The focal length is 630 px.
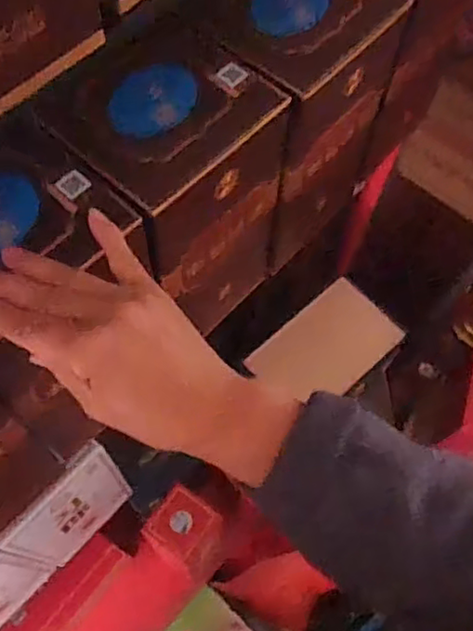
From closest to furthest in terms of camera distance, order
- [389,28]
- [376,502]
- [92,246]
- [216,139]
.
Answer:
[376,502]
[92,246]
[216,139]
[389,28]

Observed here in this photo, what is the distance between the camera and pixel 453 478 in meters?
0.30

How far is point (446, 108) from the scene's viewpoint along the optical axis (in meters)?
1.33

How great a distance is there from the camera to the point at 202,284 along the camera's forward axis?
1.625 feet

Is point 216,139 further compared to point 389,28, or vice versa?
point 389,28

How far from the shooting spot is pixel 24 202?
1.199ft

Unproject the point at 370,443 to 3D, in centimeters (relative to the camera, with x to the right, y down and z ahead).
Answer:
(6.3, 6.1, 30.1)

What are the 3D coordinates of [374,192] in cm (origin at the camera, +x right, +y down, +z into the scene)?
(19.5, -17.3, 88.3)

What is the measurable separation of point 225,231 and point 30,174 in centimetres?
15.2

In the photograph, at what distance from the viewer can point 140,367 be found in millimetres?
303

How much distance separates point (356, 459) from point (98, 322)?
0.14 meters

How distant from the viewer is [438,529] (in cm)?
29.1

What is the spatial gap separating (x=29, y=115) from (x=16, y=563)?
0.51m

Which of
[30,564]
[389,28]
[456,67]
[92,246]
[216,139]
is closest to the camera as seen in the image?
[92,246]

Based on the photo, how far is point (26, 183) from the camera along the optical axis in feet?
1.22

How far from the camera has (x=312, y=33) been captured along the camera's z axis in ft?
1.42

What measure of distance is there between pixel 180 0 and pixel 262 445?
0.30 metres

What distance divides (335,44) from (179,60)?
0.11 m

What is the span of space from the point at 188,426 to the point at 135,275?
3.39 inches

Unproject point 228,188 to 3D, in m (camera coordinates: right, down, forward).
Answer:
(-0.006, -0.085, 0.417)

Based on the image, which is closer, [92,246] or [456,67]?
[92,246]

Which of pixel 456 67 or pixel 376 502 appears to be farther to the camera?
pixel 456 67

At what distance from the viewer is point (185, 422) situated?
1.028 ft
